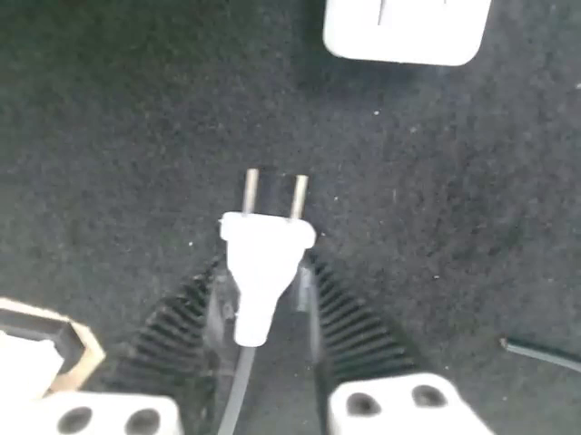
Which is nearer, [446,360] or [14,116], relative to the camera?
[14,116]

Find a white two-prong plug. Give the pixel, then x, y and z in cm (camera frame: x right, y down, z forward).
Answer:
(266, 238), at (-0.5, 0.7, 11.3)

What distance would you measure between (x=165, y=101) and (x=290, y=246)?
50 mm

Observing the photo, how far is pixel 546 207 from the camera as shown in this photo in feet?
0.394

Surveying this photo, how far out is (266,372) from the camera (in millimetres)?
143

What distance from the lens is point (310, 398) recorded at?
0.149 meters

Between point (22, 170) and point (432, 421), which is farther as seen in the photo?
point (22, 170)

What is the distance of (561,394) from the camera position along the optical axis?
6.06 inches

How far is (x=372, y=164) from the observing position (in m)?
0.113

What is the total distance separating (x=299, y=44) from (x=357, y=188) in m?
0.041

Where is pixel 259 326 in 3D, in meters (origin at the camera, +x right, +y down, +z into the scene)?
(-0.008, 0.034, 0.120)

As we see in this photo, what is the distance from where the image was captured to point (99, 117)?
0.346 feet

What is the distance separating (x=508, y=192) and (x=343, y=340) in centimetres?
6.7

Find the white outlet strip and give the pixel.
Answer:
[407,29]

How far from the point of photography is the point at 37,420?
70 mm

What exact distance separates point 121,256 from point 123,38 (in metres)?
0.061

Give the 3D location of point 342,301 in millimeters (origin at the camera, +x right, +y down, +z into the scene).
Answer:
(14, 22, 102)

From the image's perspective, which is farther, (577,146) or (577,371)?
(577,371)

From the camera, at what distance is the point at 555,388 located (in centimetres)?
15.2
